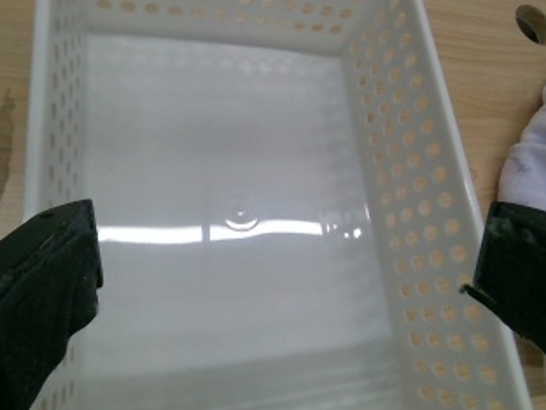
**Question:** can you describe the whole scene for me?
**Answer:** an empty white plastic basket with holes in its sides is sitting on a light wood surface, seen from above. dark gripper fingers poke in from the left and right, and there's a bit of pale fabric at the right edge.

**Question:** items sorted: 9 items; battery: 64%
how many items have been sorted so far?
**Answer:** 9 items

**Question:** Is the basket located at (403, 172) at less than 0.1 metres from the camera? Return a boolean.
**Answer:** false

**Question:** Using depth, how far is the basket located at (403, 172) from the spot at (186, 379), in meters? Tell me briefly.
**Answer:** About 0.179 metres apart.

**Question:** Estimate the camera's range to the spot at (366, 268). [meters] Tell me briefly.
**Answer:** It's roughly 0.263 metres from the lens.

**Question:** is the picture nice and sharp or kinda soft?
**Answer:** kinda soft and a little grainy

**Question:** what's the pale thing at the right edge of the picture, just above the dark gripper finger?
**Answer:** it looks like a bit of pale, soft fabric, maybe a cloth or towel.

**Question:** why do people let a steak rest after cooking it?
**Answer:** resting helps the meat hold on to its juices when you cut it.

